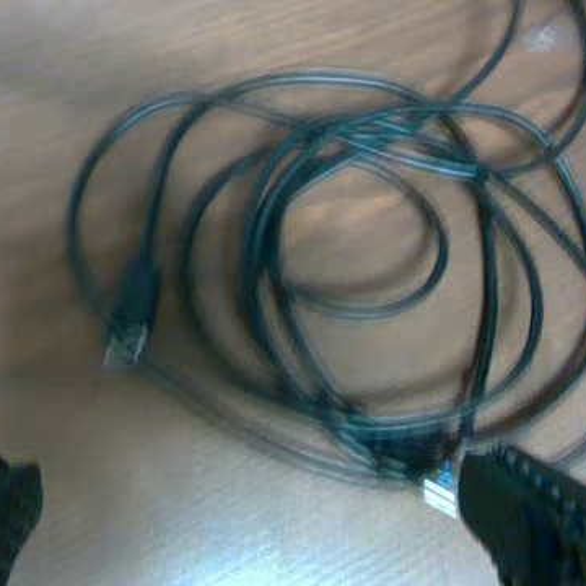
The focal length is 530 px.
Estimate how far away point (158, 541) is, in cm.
18.0
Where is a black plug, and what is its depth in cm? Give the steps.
Pixel: (134, 316)
Opposite edges: (120, 366), (150, 258)
Apparent size = sqrt((150 - 120)^2 + (366 - 258)^2) = 112 px
Real size ≈ 4.3 cm
Depth = focal length * real size / apparent size = 530 * 4.3 / 112 = 20.3 cm
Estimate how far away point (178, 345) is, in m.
0.198
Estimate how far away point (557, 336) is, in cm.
22.2
